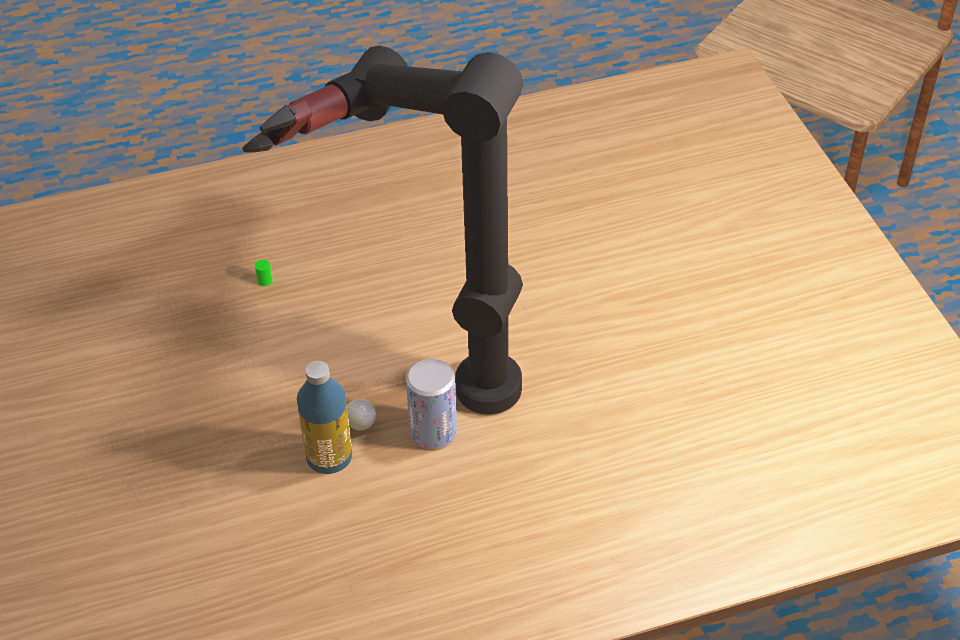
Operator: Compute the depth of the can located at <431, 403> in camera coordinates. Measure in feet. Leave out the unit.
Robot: 6.5
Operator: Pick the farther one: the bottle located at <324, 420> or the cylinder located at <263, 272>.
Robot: cylinder
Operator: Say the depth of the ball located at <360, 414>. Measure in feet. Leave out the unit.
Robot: 6.8
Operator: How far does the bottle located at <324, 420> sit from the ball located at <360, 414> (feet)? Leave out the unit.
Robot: 0.4
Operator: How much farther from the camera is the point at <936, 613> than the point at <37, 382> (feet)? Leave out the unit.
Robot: 2.1
